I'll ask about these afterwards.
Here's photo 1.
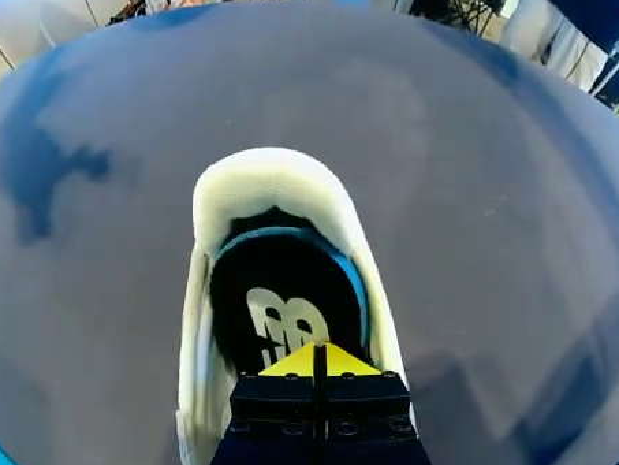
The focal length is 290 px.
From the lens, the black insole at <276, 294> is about 10 centimetres away.
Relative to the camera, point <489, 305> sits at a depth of 17 centimetres.
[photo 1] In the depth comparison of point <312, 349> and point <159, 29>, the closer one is point <312, 349>.
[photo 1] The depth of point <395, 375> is 8 centimetres.
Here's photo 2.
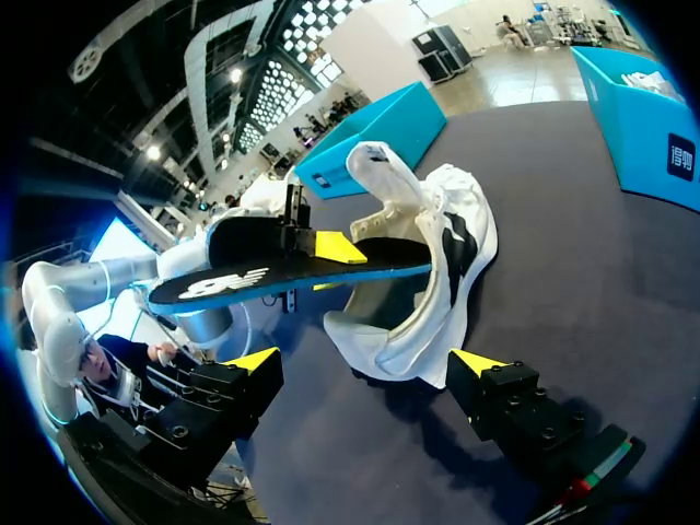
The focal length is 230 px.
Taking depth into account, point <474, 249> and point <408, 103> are 41 centimetres apart.
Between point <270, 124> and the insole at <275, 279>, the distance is 815 centimetres.
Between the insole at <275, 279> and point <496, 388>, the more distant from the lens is the insole at <275, 279>.
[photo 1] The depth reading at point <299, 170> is 7 centimetres.
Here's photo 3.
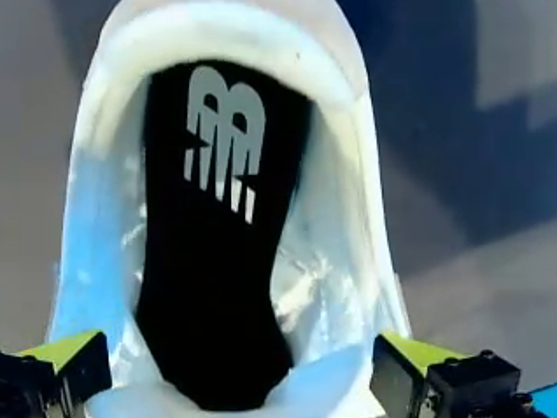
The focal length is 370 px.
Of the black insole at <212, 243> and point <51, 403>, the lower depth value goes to point <51, 403>.
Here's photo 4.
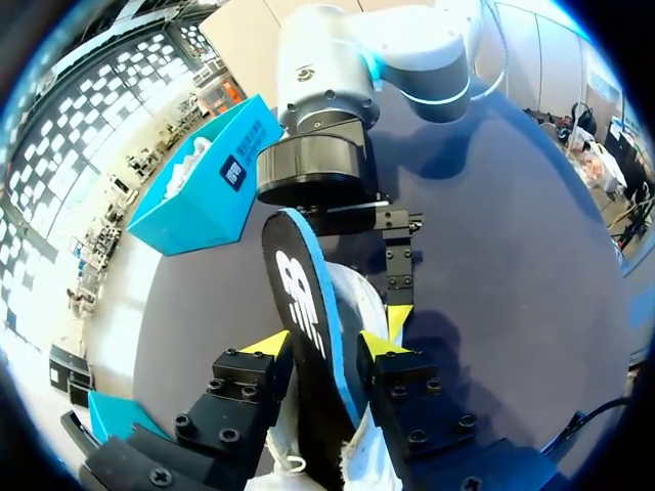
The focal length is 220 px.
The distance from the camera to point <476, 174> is 24 centimetres.
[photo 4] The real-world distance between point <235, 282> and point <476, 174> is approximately 40 centimetres.
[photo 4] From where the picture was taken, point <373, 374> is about 8 centimetres away.
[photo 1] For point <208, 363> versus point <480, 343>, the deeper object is point <480, 343>.
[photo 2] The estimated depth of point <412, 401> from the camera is 20 centimetres.
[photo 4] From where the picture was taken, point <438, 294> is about 20 centimetres away.
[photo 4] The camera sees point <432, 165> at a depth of 28 centimetres.
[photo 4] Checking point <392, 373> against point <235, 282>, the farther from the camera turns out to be point <235, 282>.
